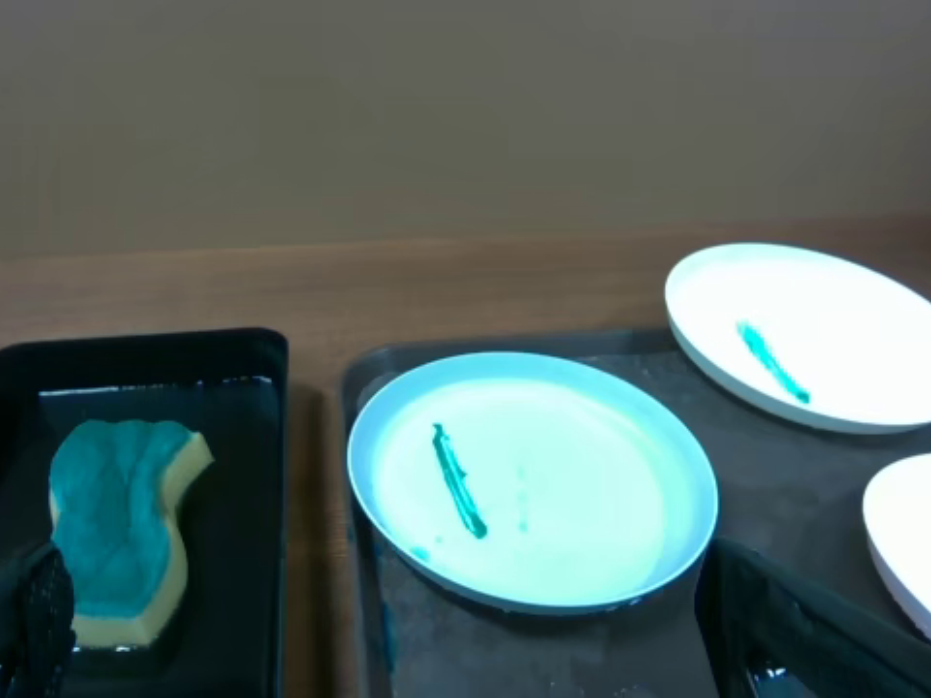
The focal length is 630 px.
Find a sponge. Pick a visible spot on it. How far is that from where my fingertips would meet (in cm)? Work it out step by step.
Where the fingertips would meet: pixel (379, 573), depth ≈ 9.5 cm
Sponge: pixel (123, 524), depth ≈ 28.0 cm
Forward = object depth − fingertip depth = 28.0 − 9.5 = 18.5 cm
Right of the fingertips ≈ -11.6 cm
Down from the fingertips ≈ 4.4 cm
Straight-line distance = √(forward² + right² + down²) = √(18.5² + (-11.6)² + 4.4²) = 22.3 cm
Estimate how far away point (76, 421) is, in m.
0.384
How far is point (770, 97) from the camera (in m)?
0.573
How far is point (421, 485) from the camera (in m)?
0.335
